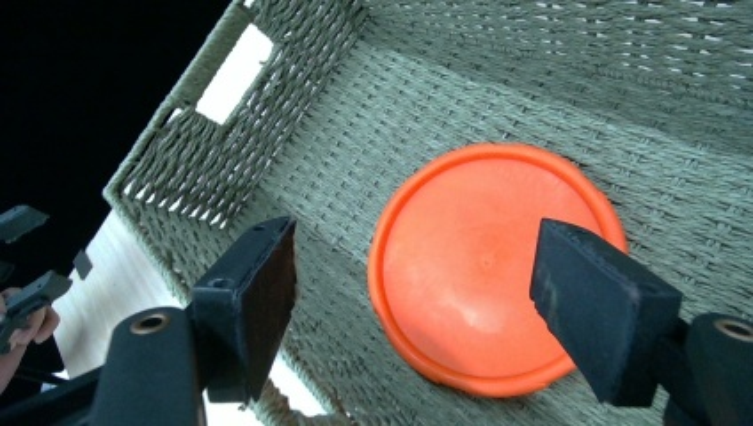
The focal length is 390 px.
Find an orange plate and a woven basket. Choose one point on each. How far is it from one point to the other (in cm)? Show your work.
Orange plate: at (453, 247), depth ≈ 24.2 cm
Woven basket: at (610, 82), depth ≈ 24.1 cm
Difference across the image ≈ 14.4 cm
Depth difference = 24.2 - 24.1 = 0.1 cm
Total distance = √(difference across the image² + depth difference²) = √(14.4² + 0.1²) = 14.4 cm
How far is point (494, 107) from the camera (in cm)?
27.7
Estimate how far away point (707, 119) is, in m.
0.21
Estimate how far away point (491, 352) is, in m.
0.21
